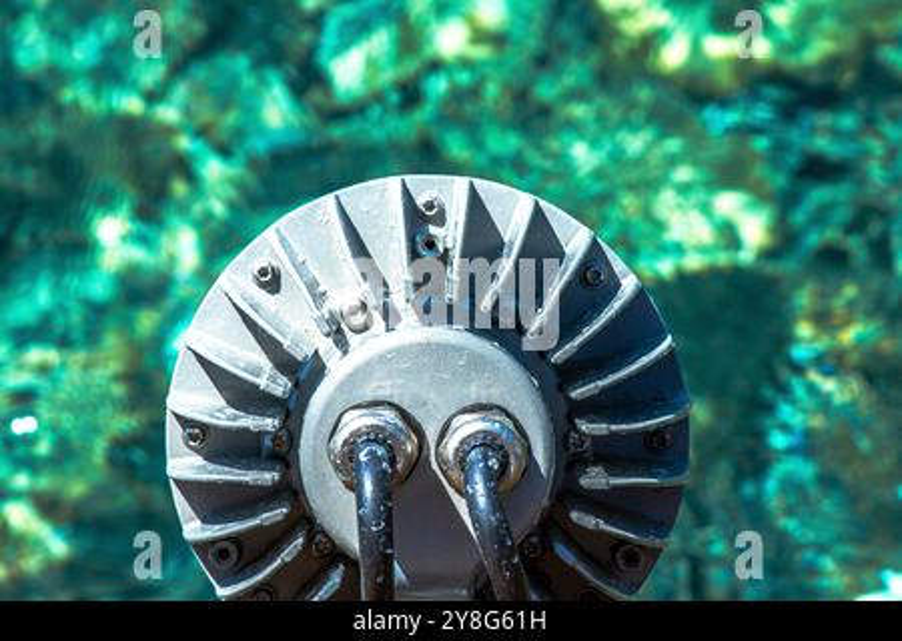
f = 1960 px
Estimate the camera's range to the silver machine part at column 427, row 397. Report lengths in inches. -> about 20.1 inches
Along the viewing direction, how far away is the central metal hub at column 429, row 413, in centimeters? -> about 50.9 centimeters
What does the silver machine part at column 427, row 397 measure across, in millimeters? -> about 143 millimeters
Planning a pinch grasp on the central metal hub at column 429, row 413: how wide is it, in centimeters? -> about 6.6 centimeters
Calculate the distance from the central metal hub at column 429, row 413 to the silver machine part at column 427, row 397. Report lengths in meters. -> about 0.004 meters
